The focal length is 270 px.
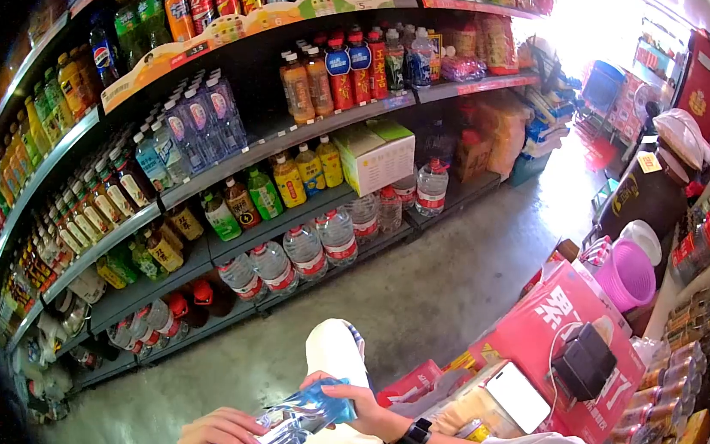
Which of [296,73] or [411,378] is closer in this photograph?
[296,73]

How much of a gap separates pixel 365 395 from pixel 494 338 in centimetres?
28.7

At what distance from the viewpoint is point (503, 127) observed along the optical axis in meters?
1.334

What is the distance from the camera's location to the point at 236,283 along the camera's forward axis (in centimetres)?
108.0

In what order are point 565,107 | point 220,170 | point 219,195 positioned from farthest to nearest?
point 565,107 → point 219,195 → point 220,170

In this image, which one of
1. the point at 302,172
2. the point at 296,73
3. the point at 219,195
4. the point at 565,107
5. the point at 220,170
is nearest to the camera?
the point at 296,73

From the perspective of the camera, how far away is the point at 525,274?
4.283 feet

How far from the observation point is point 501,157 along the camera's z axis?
1466 mm

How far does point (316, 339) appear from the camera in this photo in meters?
0.649

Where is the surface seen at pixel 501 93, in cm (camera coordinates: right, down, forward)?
(83.2, -75.3, 122.7)

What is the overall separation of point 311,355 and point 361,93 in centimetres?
77.7

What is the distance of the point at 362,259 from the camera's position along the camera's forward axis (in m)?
1.439

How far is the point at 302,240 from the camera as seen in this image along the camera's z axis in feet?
3.576

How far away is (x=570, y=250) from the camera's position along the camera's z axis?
102.0 centimetres

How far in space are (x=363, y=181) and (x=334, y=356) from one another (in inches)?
23.43

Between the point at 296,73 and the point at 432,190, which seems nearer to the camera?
the point at 296,73

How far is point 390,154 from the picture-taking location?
94.6 centimetres

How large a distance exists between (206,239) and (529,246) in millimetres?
1730

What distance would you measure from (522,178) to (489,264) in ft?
2.701

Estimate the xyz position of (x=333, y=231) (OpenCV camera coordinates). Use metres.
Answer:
(-0.093, 0.039, 1.133)

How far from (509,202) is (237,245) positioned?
5.510 ft

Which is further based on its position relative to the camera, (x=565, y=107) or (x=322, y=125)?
(x=565, y=107)

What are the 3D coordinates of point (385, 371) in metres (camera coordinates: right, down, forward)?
(0.123, 0.656, 1.027)
